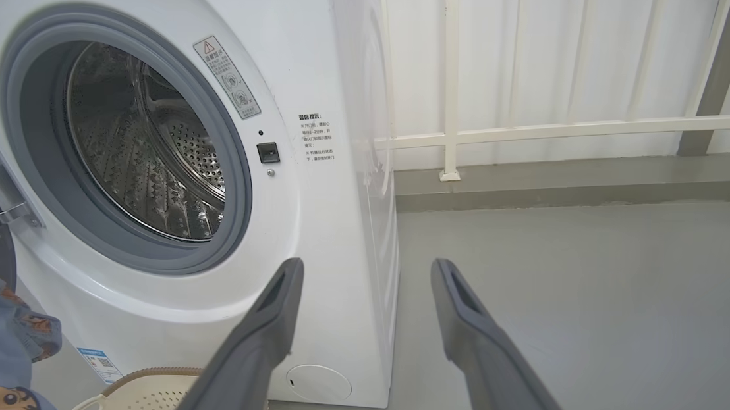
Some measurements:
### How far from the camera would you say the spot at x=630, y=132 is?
100.3 centimetres

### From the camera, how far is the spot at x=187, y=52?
31.6 centimetres

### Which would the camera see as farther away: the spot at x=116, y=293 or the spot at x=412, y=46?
The spot at x=412, y=46

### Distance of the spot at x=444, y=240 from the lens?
95.9 centimetres

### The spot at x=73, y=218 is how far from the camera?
44.1 centimetres

